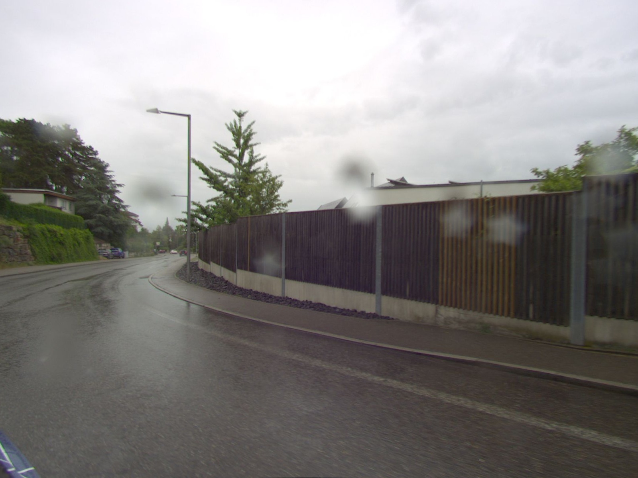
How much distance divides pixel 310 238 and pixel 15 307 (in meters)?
8.90

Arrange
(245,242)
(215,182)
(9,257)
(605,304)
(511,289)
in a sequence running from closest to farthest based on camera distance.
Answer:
1. (605,304)
2. (511,289)
3. (245,242)
4. (215,182)
5. (9,257)

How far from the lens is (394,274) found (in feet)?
28.4

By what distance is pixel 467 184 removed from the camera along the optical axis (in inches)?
675

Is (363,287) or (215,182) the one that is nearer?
(363,287)

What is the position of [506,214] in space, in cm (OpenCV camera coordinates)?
(310, -39, 668)

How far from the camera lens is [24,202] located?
2111 inches

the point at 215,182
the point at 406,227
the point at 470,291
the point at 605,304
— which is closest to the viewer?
the point at 605,304

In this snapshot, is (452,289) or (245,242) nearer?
(452,289)

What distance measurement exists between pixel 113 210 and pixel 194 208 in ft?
167

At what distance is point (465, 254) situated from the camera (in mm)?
7324

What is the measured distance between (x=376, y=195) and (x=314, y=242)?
8.84 meters

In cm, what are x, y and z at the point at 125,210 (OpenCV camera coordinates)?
(-3356, -485, 6813)

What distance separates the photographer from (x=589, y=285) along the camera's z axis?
5816 mm

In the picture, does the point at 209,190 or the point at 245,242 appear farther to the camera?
the point at 209,190

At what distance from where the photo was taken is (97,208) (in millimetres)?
63937

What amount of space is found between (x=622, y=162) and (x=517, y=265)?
268 cm

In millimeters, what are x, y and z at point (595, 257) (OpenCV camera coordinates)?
(3935, 250, 5758)

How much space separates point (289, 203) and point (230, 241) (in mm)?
2905

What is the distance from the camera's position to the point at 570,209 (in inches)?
237

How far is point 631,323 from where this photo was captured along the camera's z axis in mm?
5526

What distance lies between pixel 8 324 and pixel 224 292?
6.99 m

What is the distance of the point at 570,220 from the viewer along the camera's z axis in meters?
6.01
